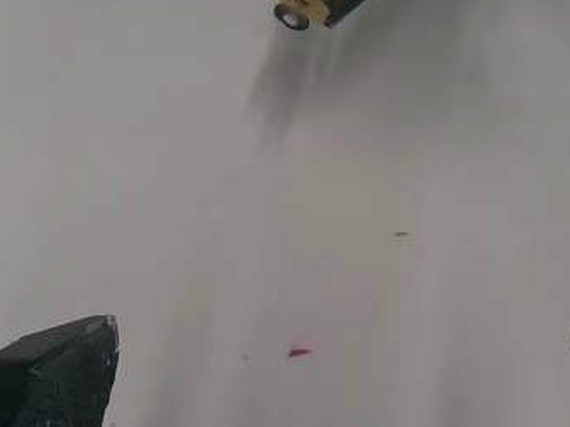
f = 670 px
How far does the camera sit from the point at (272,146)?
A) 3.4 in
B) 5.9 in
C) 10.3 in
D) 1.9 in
C
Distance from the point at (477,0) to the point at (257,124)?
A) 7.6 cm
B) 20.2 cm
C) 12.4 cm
C
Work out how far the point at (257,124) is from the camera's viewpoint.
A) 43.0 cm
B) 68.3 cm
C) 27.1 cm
C
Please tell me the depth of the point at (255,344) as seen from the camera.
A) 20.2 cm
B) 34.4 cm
A
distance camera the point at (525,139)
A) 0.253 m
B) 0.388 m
A
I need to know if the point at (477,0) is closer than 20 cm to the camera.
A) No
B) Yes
A
